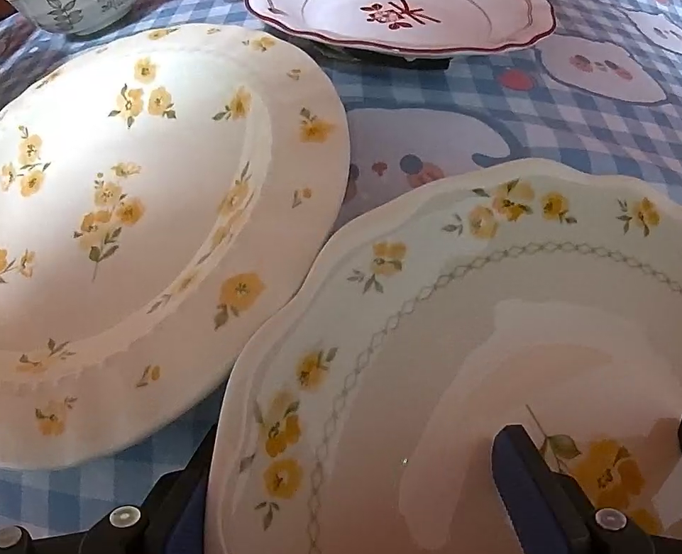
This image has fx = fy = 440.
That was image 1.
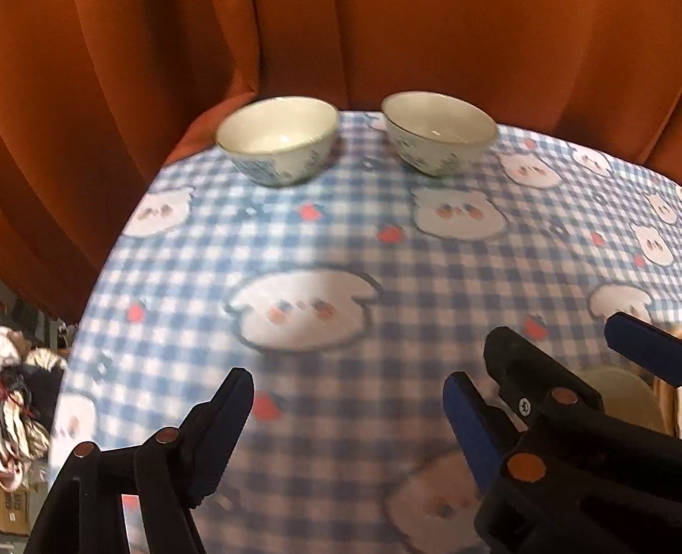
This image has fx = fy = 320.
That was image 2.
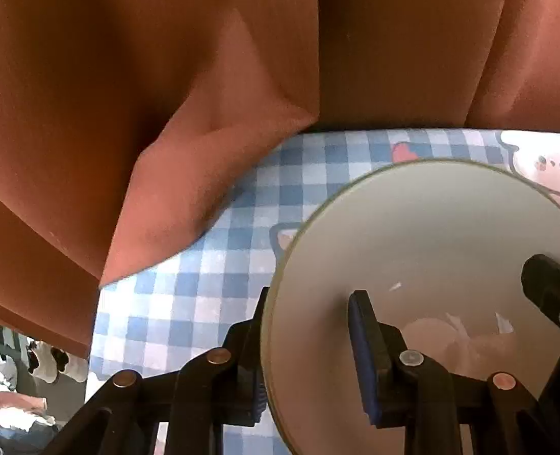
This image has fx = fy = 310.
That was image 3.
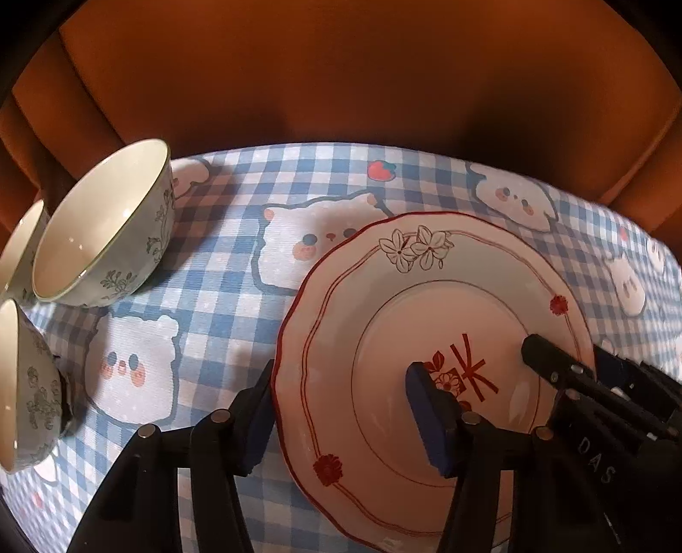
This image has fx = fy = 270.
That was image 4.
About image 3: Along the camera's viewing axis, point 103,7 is 0.160 meters out.
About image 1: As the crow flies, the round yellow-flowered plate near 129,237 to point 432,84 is 0.158 meters.
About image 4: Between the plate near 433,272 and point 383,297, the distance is 0.033 meters.
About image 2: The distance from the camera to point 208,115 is 0.360 meters.
